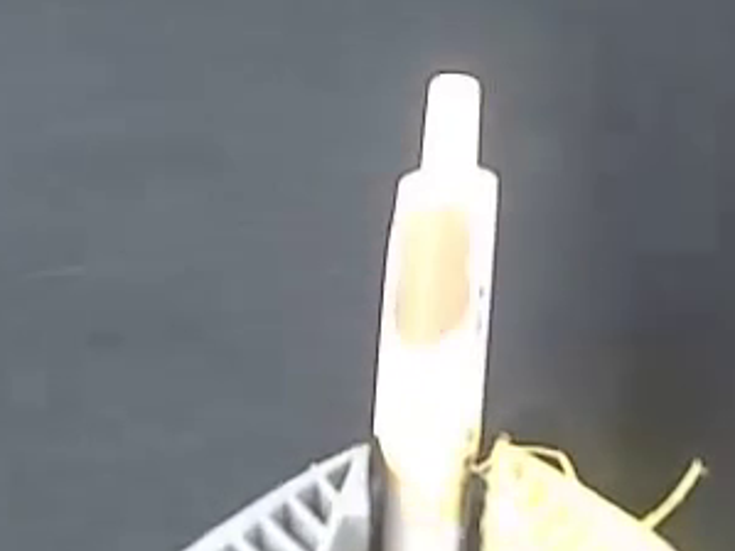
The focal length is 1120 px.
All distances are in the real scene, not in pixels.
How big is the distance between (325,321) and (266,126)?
32 millimetres

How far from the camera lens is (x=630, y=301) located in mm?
167

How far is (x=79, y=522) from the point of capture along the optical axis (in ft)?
0.58

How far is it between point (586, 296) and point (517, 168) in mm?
22

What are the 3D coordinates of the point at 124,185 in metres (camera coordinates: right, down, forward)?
(-0.038, -0.014, 0.179)

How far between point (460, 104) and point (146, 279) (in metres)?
0.07

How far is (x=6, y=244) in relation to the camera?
0.18 meters

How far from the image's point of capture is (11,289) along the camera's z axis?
0.18 m

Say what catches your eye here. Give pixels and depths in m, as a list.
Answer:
- white pen [436, 279]: 0.123 m

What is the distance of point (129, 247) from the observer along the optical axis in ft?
0.58

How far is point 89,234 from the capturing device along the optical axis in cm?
17.9

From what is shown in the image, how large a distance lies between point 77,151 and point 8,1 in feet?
0.09

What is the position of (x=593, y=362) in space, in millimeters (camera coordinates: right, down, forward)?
(34, 13, 167)

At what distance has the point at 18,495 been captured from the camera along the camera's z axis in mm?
178

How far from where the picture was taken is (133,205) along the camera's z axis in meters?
0.18
